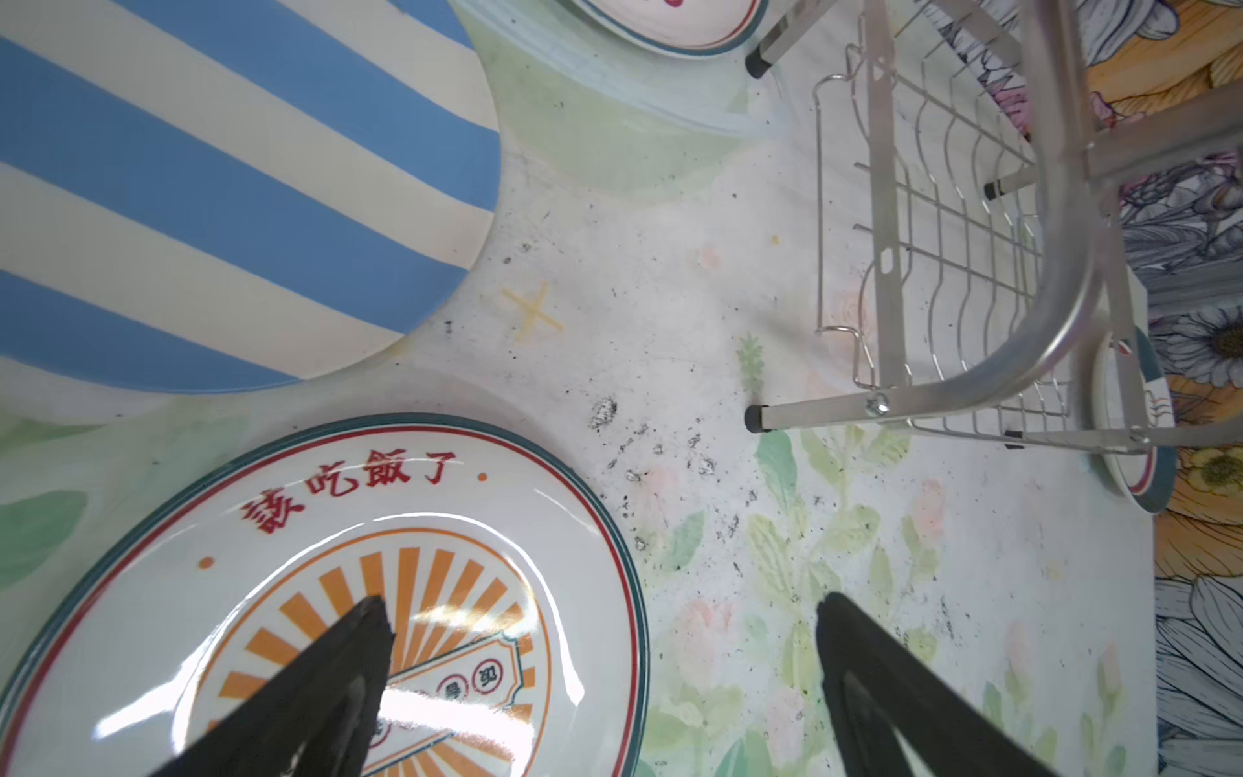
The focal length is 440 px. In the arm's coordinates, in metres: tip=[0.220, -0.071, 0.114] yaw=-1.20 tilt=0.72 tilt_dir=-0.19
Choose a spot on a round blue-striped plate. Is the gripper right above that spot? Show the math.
Round blue-striped plate: pixel (201, 188)
Going straight down, the gripper lands at: (507, 529)
Gap right in the image ≈ -0.113 m
Gap up in the image ≈ 0.121 m
Image right, in the arm's axes = (cos(yaw), sin(yaw)) = (cos(-1.20), sin(-1.20)) = (0.362, -0.932)
Image up, in the arm's axes = (-sin(yaw), cos(yaw)) = (0.932, 0.362)
Move = gap right · image right + gap up · image up = -0.113 · (0.362, -0.932) + 0.121 · (0.932, 0.362) = (0.072, 0.149) m
Target = tip + move = (0.220, -0.071) + (0.072, 0.149) = (0.292, 0.078) m
Distance to move = √(0.072² + 0.149²) = 0.165 m
Lined up (within 0.02 m)? 0.165 ≥ 0.02, so no
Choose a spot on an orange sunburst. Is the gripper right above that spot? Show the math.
Orange sunburst: pixel (407, 586)
Going straight down, the gripper lands at: (507, 529)
Gap right in the image ≈ -0.039 m
Gap up in the image ≈ -0.018 m
Image right, in the arm's axes = (cos(yaw), sin(yaw)) = (cos(-1.20), sin(-1.20)) = (0.362, -0.932)
Image up, in the arm's axes = (-sin(yaw), cos(yaw)) = (0.932, 0.362)
Move = gap right · image right + gap up · image up = -0.039 · (0.362, -0.932) + (-0.018) · (0.932, 0.362) = (-0.031, 0.030) m
Target = tip + move = (0.220, -0.071) + (-0.031, 0.030) = (0.189, -0.041) m
Distance to move = √((-0.031)² + 0.030²) = 0.043 m
Lined up (within 0.02 m)? 0.043 ≥ 0.02, so no
